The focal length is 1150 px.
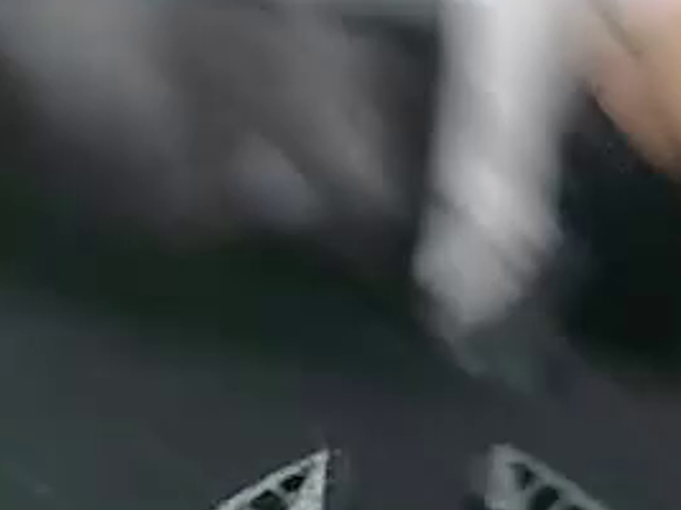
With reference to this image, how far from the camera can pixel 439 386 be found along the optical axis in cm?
48.8

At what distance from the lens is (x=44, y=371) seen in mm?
477

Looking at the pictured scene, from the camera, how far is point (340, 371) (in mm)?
491

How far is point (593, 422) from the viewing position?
0.476 metres

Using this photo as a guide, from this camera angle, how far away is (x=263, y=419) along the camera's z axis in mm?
462

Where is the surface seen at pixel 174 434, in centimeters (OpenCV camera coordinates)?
(-6.3, 6.9, 45.2)

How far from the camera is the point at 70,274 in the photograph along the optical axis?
53.2cm

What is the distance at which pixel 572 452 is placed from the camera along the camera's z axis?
46.0 centimetres

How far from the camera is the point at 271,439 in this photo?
1.485 feet

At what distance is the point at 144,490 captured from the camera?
426 millimetres

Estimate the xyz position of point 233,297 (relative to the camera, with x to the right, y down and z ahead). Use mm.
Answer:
(-48, 19, 526)
